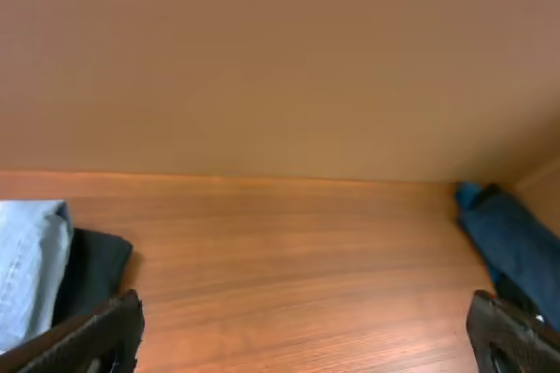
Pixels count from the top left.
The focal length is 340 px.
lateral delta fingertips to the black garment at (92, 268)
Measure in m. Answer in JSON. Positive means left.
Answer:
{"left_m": 0.279}
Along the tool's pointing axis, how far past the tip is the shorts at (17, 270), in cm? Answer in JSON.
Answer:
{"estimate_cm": 20.5}
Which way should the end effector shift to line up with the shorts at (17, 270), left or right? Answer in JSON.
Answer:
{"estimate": "left"}
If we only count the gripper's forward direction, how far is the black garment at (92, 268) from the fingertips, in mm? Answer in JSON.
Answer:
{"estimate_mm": 271}
